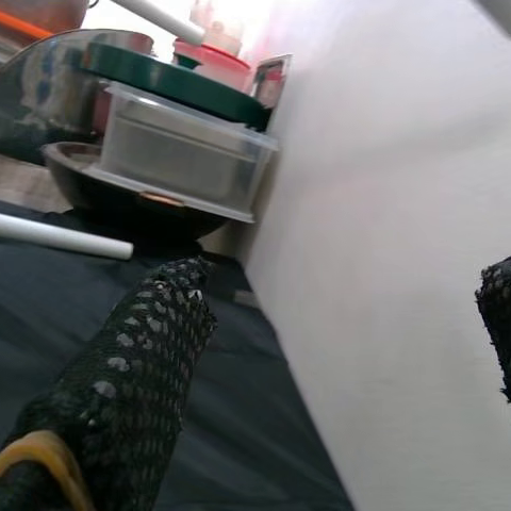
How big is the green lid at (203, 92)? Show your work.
Real size ≈ 31.8 cm
Opposite edges: (86, 51), (268, 115)
Apparent size = √((268 - 86)² + (115 - 51)²) = 193 px
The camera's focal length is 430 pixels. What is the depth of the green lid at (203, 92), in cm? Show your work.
Depth = focal length × real size / apparent size = 430 × 31.8 / 193 = 70.8 cm
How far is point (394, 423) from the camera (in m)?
0.336
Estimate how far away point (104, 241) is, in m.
0.612
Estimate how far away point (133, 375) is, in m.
0.063
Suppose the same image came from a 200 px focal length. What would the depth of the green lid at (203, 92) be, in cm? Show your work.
Depth = focal length × real size / apparent size = 200 × 31.8 / 193 = 33.0 cm
